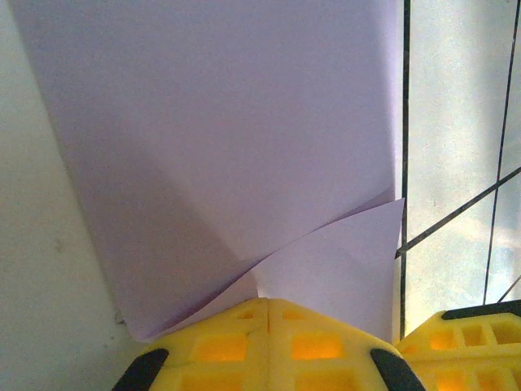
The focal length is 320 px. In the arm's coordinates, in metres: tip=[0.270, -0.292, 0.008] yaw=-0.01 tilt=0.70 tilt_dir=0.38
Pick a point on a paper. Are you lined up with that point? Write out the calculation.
Paper: at (223, 126)
Spot straight below the gripper: (261, 313)
Error right in the picture: about -0.012 m
Error up in the picture: about 0.053 m
Picture right, in the arm's axes = (cos(yaw), sin(yaw)) = (cos(-0.01), sin(-0.01)) = (1.000, -0.010)
Picture up, in the arm's axes = (-sin(yaw), cos(yaw)) = (0.010, 1.000)
Move = error right * picture right + error up * picture up = -0.012 * (1.000, -0.010) + 0.053 * (0.010, 1.000) = (-0.011, 0.053) m
Target = tip + move = (0.270, -0.292) + (-0.011, 0.053) = (0.259, -0.239) m
Distance to move = sqrt((-0.011)^2 + 0.053^2) = 0.054 m
Lined up (within 0.02 m)? 0.054 >= 0.02, so no
